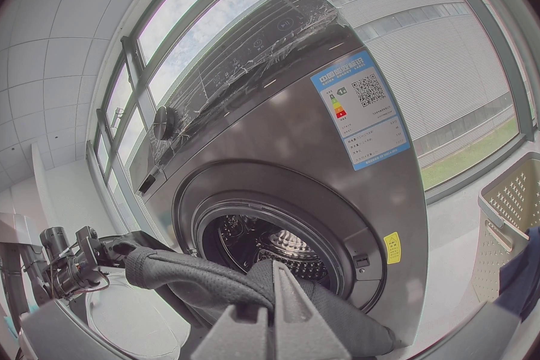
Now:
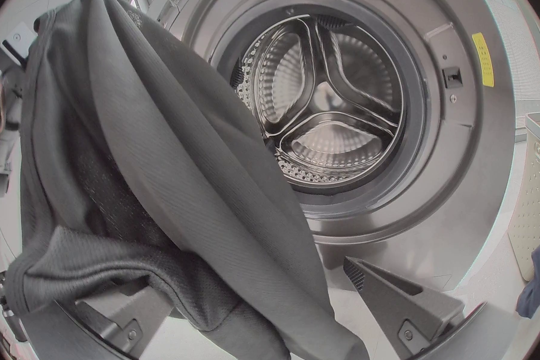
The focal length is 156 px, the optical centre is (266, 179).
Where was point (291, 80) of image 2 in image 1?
hidden
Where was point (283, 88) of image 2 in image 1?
hidden
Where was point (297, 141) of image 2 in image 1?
[273, 235]
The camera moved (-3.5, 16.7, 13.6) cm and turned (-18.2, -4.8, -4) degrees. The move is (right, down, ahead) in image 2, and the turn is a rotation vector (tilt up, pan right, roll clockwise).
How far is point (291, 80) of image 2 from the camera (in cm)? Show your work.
Same point in image 1: hidden, so can't triangulate
Depth by eye ~ 42.1 cm
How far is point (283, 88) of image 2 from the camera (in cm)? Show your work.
Same point in image 1: hidden, so can't triangulate
Depth by eye ~ 44.8 cm
